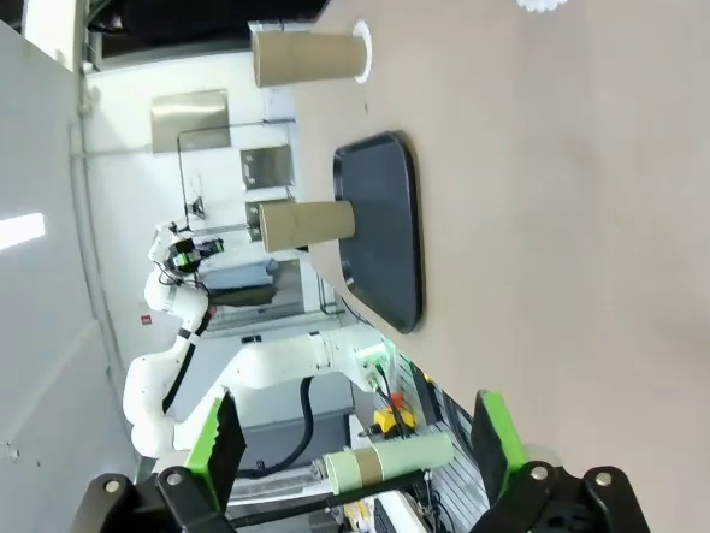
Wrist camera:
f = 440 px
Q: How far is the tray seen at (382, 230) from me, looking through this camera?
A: Approximately 63.0 centimetres.
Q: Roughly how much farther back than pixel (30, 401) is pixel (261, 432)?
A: Approximately 273.1 centimetres.
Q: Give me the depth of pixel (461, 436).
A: Approximately 78.6 centimetres.
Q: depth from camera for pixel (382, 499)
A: Approximately 112.9 centimetres.
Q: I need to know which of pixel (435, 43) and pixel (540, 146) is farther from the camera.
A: Pixel (435, 43).
